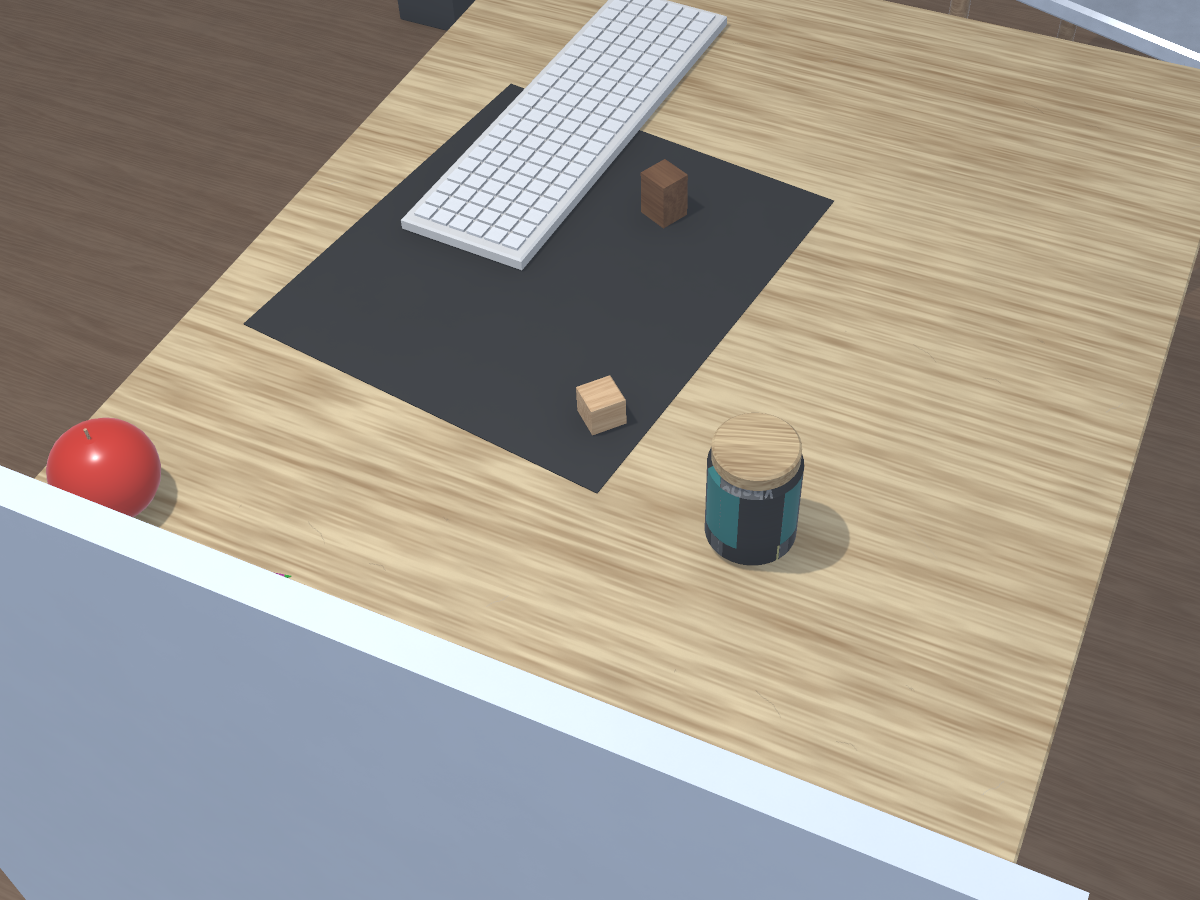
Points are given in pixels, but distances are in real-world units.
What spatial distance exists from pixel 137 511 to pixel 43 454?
106.5 cm

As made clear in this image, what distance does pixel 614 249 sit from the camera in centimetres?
131.6

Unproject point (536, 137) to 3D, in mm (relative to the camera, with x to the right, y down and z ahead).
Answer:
(-62, -305, 1401)

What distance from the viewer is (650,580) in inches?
42.33

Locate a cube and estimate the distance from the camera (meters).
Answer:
[601, 405], 1.149 meters

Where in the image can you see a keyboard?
(564, 130)

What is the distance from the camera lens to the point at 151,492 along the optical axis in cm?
110.6

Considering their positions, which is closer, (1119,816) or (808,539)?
(808,539)

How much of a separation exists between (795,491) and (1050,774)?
33.29 inches

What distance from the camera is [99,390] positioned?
2150mm

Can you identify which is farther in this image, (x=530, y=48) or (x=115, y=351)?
(x=115, y=351)

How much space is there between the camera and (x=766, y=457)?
3.326 ft

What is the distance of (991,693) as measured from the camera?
1.003 meters

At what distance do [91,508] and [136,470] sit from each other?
0.411 meters

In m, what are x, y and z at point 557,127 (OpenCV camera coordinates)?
(-0.042, -0.318, 1.415)

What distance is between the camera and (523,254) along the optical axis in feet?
4.248

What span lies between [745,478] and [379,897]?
36.9 centimetres

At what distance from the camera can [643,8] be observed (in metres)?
1.545

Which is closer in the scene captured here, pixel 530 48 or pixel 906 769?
pixel 906 769
